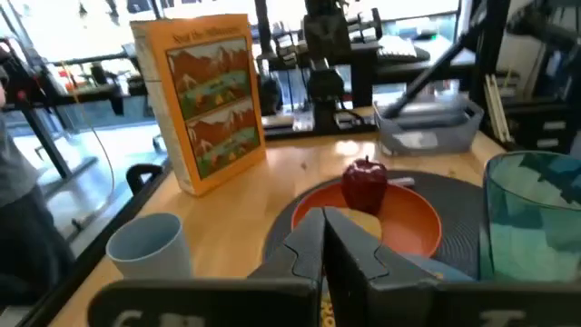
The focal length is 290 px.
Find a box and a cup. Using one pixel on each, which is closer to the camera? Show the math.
Box: at (194, 51), depth: about 47.9 cm
Cup: at (146, 245), depth: about 35.6 cm
Depths: 35.6 < 47.9
Closer: cup
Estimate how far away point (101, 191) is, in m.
2.460
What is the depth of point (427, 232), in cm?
38.8
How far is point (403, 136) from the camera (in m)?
0.588
